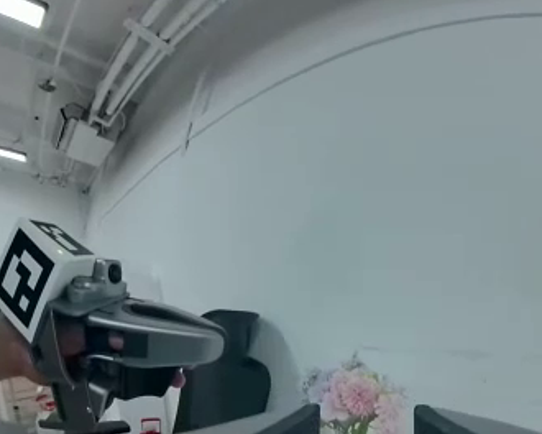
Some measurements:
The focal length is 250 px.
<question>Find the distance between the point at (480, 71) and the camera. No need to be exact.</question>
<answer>21 in</answer>
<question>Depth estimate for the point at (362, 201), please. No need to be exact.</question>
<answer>26 in</answer>
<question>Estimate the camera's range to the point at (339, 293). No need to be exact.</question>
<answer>25 in</answer>
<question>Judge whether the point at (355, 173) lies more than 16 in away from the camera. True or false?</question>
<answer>true</answer>
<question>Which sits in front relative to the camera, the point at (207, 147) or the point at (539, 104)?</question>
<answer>the point at (539, 104)</answer>
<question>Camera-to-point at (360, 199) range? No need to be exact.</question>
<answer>26 in</answer>
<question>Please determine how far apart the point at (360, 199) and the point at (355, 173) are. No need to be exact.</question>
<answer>3 in</answer>
